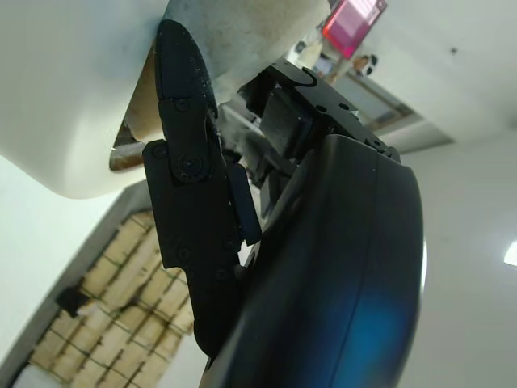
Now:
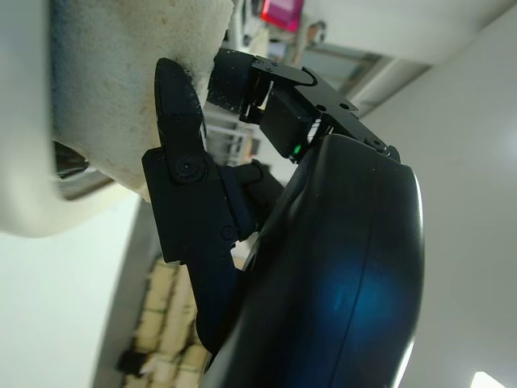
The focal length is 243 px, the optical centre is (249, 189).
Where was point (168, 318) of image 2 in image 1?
[121, 273]
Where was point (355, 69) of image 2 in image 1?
[386, 114]
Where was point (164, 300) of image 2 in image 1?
[124, 254]
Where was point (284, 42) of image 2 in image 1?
[332, 61]
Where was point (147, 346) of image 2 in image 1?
[92, 291]
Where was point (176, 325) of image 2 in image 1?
[126, 282]
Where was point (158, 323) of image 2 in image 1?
[111, 274]
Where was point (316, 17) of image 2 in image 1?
[371, 50]
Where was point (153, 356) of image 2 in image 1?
[94, 302]
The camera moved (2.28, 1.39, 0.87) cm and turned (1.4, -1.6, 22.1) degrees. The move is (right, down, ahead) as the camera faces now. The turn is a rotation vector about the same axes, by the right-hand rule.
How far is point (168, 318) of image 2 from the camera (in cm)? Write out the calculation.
Match in image 1: (121, 273)
Lens distortion: small
With the camera's turn undone = (121, 273) rotated by (-1.4, 1.6, -22.1) degrees = (170, 319)
Parallax in x = 170 - 168 = 2 px, too small to triangulate
Depth ~ 297.5 cm
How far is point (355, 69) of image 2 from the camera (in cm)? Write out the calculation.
Match in image 1: (386, 114)
Lens distortion: small
With the camera's turn undone = (386, 114) rotated by (-1.4, 1.6, -22.1) degrees = (356, 72)
Parallax in y = 72 - 69 = 3 px, too small to triangulate
Depth ~ 340.7 cm
